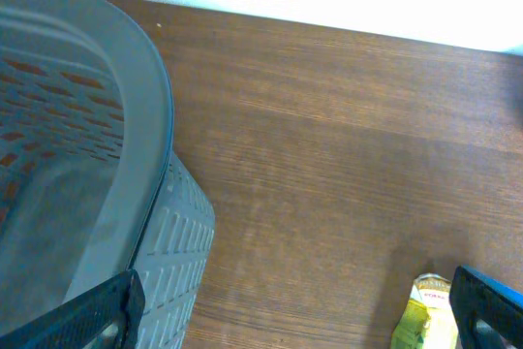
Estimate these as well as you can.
The gripper should point straight at the grey perforated plastic basket at [81, 106]. How far must it move in each in-plane direction?
a: 0.174 m right, 0.012 m up b: 0.174 m left, 0.012 m up
-> b
The grey perforated plastic basket at [81, 106]: still ahead of the fingertips after they advance 0.3 m in the direction they face?
a: Yes b: No
-> b
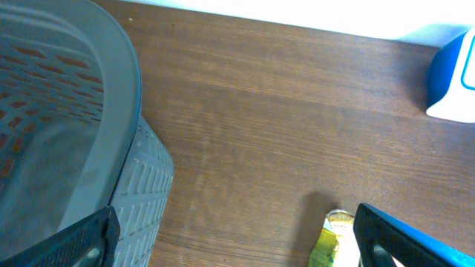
The gripper should point straight at the grey perforated plastic basket at [101, 175]. How far must it move in each in-plane direction?
a: 0.068 m left, 0.001 m up b: 0.068 m right, 0.001 m up
-> a
The grey perforated plastic basket at [101, 175]: still ahead of the fingertips after they advance 0.01 m in the direction they face?
a: No b: Yes
-> b
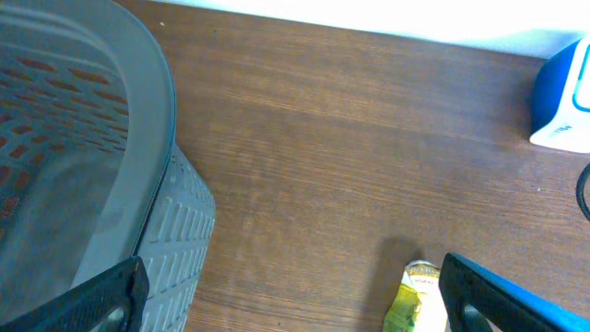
The gripper should point straight at the grey perforated plastic basket at [66, 38]. How far must it move in each in-plane direction?
a: 0.130 m right, 0.064 m down b: 0.130 m left, 0.064 m down c: 0.130 m left, 0.064 m up d: 0.130 m right, 0.064 m up
-> c
The grey perforated plastic basket at [66, 38]: still ahead of the fingertips after they advance 0.2 m in the direction they face?
a: No b: Yes
-> a
